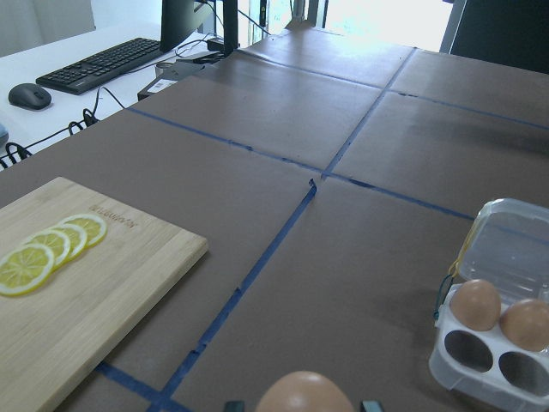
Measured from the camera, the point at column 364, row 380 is fourteen inches away.
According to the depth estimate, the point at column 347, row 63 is forty-one inches from the camera.
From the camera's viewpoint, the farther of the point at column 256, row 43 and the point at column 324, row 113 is the point at column 256, row 43.
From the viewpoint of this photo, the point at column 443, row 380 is fourteen inches away.
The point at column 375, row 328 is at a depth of sixteen inches.
